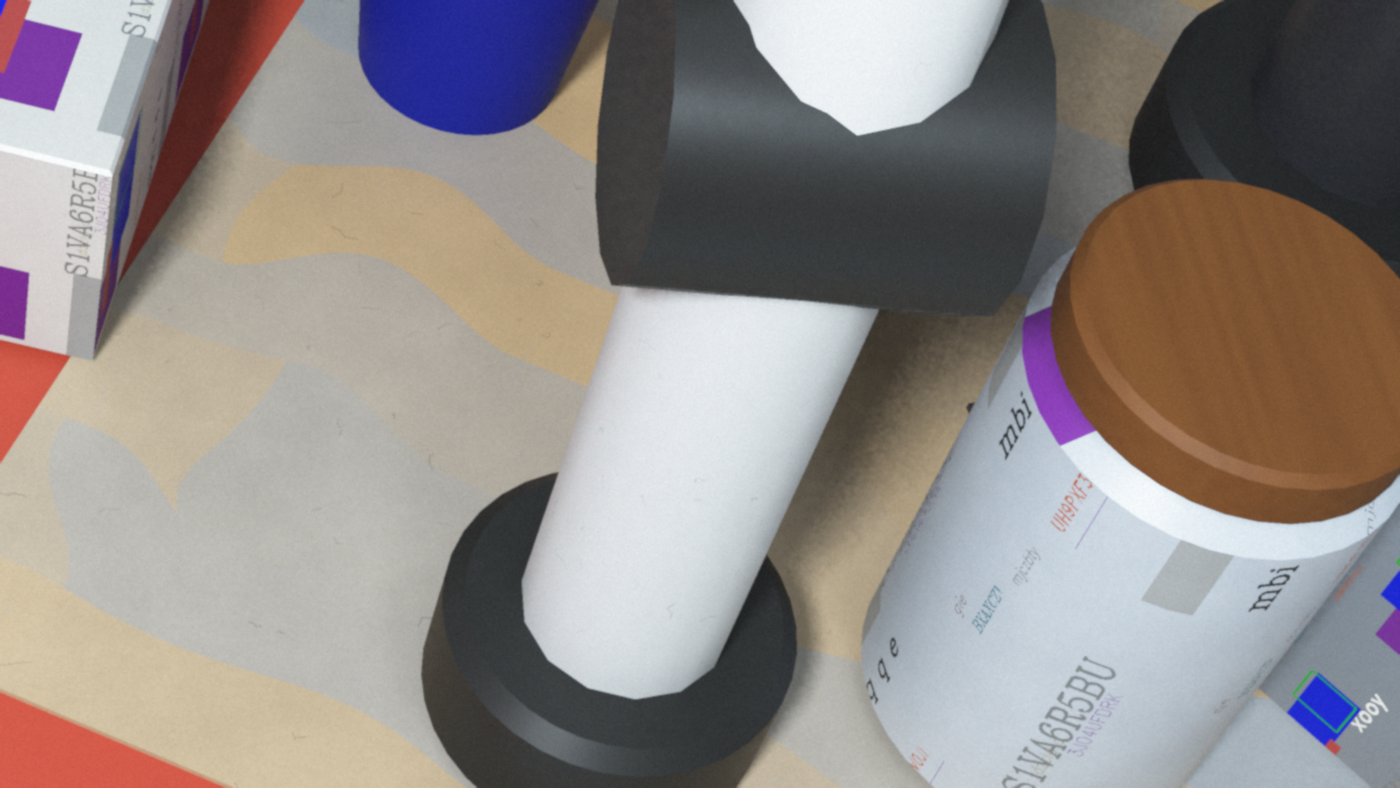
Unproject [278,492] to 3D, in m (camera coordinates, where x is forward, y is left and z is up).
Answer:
(0.594, 0.093, -0.022)

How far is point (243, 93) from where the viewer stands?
2.180 feet

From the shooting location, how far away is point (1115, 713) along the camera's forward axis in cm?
54.1

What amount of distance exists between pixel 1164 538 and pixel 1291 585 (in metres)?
0.030

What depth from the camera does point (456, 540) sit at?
59.8 cm

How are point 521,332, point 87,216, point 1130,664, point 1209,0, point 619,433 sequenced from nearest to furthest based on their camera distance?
1. point 619,433
2. point 1130,664
3. point 87,216
4. point 521,332
5. point 1209,0

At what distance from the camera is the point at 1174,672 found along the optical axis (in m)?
0.529

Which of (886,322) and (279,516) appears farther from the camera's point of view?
(886,322)

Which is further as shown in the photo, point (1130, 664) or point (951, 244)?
point (1130, 664)

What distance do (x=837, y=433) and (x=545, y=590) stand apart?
12.9 cm

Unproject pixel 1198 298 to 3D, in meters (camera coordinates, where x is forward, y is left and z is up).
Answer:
(0.506, -0.093, 0.018)

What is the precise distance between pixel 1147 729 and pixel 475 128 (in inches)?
9.19

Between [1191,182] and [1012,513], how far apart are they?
73mm

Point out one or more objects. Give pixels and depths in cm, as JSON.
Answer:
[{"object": "jar", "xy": [1144, 496], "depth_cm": 49.7}]

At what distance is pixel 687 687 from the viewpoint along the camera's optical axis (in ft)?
1.794

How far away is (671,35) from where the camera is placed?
16.29 inches

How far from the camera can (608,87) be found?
0.458 metres

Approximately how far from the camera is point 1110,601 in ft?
1.691
